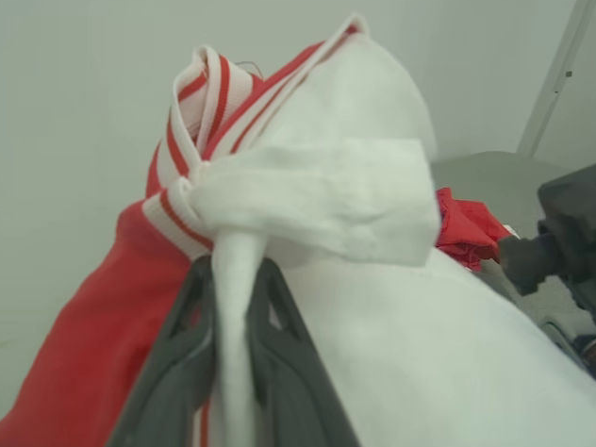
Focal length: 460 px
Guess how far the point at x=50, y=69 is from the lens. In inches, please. 17.1 in
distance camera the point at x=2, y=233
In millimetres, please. 451 mm
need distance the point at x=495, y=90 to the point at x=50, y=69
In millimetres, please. 1173 mm
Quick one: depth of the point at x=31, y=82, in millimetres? 424 mm
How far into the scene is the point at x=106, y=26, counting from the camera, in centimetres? 46.4 cm
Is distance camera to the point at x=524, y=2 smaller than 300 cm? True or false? true
